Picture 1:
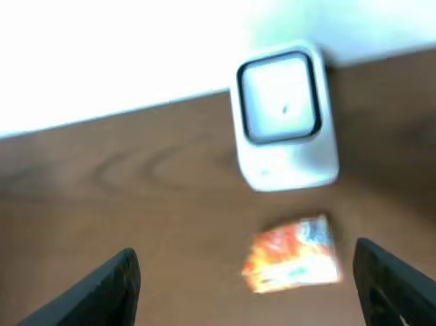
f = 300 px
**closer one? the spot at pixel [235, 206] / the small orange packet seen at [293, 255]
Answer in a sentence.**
The small orange packet seen at [293, 255] is nearer the lens.

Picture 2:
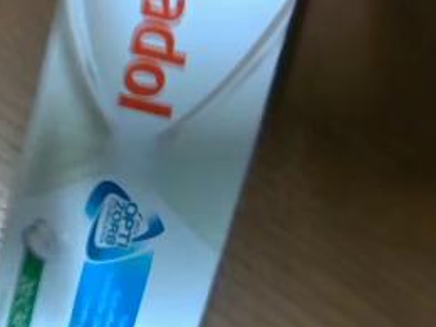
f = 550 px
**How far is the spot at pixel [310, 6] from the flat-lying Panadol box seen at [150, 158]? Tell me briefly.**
2.3 inches

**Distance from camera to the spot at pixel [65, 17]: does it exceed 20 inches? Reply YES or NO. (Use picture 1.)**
NO.

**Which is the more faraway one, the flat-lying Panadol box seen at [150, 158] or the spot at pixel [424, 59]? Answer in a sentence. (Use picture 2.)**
It's the spot at pixel [424, 59].

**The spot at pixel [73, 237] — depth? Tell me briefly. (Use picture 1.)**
Estimated at 15.8 inches.

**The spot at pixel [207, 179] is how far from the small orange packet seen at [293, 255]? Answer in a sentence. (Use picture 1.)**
My estimate is 5.3 inches.

